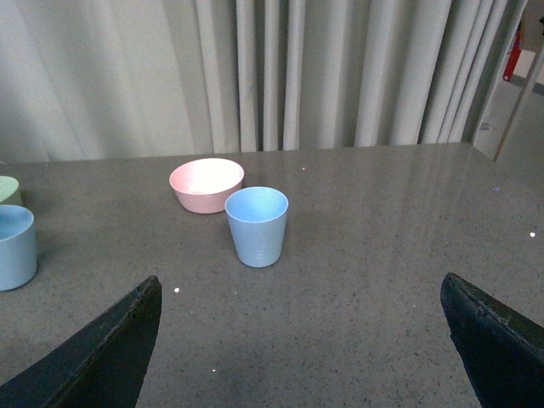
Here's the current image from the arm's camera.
Edge to edge, how wide is the blue cup? In m, please. Answer: Around 0.070 m.
Need the closer of the grey table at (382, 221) and the pink bowl to the camera. Answer: The grey table.
What gripper opening do I need for the pink bowl? In m, please. Answer: Around 0.113 m.
how long is the thing, the blue cup
In m, please. Answer: Around 0.104 m.
depth of the blue cup
In m, please. Answer: Around 0.383 m.
